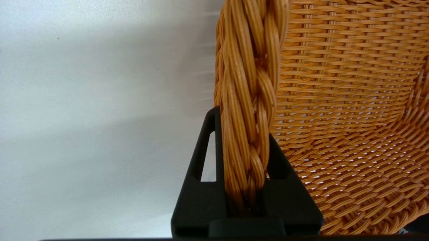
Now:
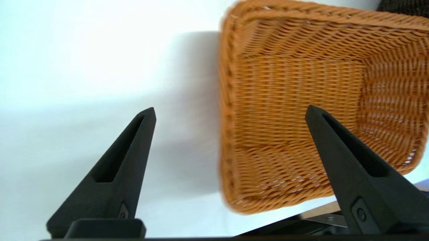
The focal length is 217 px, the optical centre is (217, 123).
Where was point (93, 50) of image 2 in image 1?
out of view
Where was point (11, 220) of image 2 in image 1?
out of view
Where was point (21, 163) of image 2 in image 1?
out of view
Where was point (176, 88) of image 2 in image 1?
[127, 46]
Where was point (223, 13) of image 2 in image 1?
out of view
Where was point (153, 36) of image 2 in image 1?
out of view
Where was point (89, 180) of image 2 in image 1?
on the gripper
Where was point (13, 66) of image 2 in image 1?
out of view
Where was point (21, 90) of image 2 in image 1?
out of view
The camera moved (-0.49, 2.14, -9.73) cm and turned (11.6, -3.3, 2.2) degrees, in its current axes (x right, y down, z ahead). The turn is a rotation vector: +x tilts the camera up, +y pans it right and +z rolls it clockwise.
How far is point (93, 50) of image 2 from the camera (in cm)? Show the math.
Same point in image 1: out of view, so can't triangulate
Depth by eye: about 21.8 cm
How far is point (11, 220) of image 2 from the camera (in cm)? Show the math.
Same point in image 1: out of view, so can't triangulate
Depth by eye: about 22.2 cm
